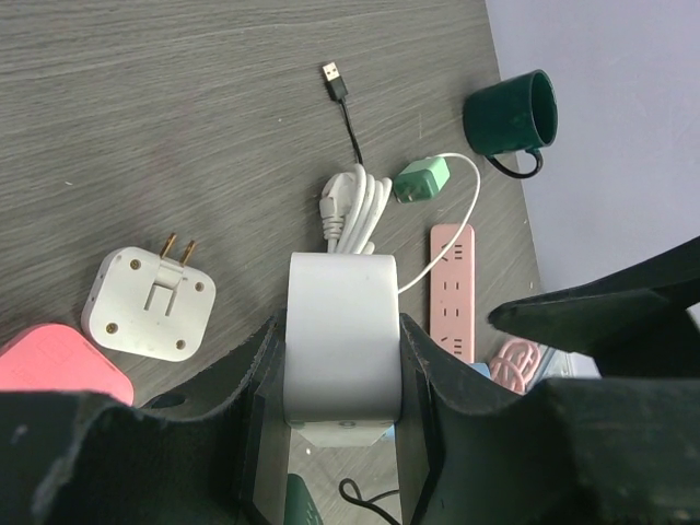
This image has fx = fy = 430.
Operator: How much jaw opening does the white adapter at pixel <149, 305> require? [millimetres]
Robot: 66
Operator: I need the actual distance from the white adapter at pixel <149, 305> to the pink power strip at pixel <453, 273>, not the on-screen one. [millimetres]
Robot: 305
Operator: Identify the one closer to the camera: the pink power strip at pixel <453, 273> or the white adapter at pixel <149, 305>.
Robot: white adapter
